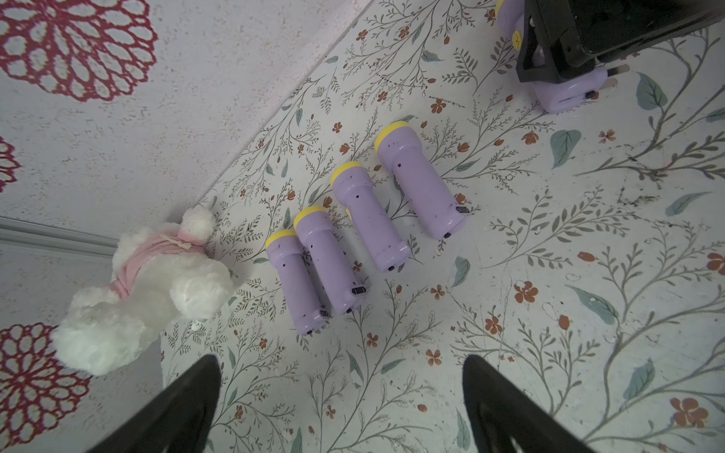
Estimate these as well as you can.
[request] Do you know how wide the purple flashlight at (346, 291) is? Report lengths in m. No need to be exact.
[reply] 0.03 metres
[request] Give the depth of the yellow cap at (381, 136) relative to the camera. Report lengths in m. No need to be exact.
[reply] 0.27 metres
[request] How long do you think the purple flashlight at (346, 291) is? Report lengths in m. No need to be exact.
[reply] 0.12 metres
